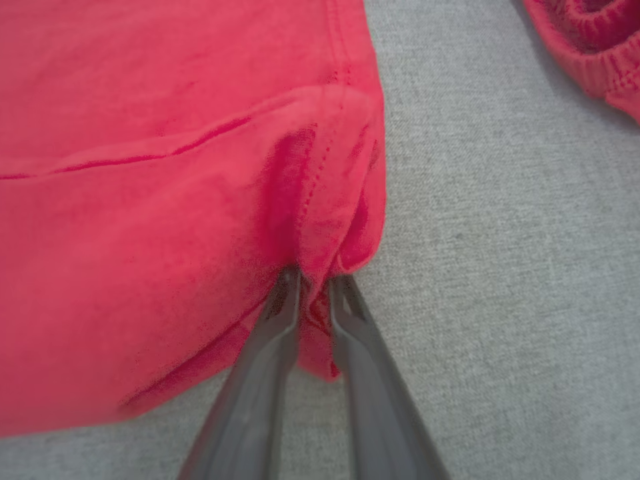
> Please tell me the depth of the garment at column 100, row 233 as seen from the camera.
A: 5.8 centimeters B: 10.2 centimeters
B
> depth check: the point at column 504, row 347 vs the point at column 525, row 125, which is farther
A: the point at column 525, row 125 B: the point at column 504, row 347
A
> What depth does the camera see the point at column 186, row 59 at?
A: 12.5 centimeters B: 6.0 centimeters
A
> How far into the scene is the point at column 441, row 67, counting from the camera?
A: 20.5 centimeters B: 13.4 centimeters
B
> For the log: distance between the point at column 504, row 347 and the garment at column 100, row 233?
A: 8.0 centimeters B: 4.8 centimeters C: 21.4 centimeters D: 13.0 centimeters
D
